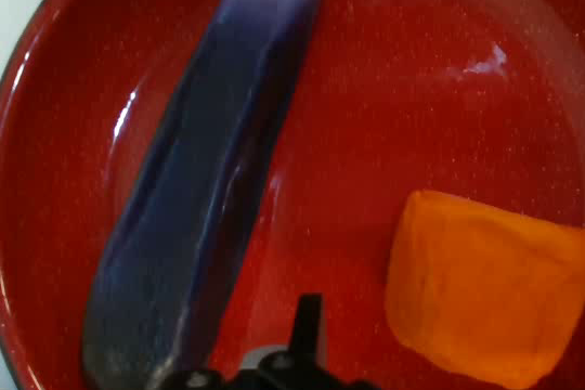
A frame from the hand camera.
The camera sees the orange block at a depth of 0.180 meters.
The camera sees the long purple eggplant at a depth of 0.219 meters.
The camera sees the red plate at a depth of 0.249 meters.
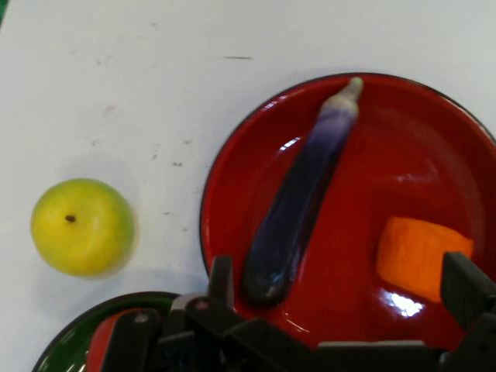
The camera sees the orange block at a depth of 0.320 meters.
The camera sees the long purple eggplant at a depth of 0.375 meters.
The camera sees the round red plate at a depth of 0.391 meters.
